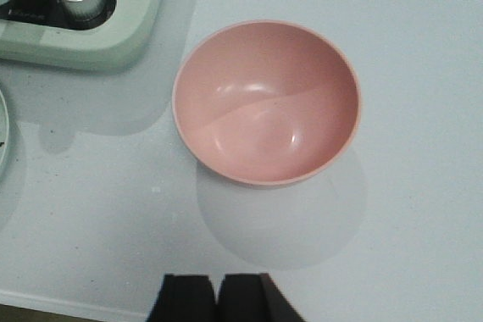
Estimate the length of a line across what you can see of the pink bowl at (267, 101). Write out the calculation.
Real size ≈ 13.7 cm
Opposite edges: (173, 102), (359, 102)
Size in the image = 359 - 173 = 186 px
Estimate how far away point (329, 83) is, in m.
0.320
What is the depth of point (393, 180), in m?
0.338
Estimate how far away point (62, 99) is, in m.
0.375
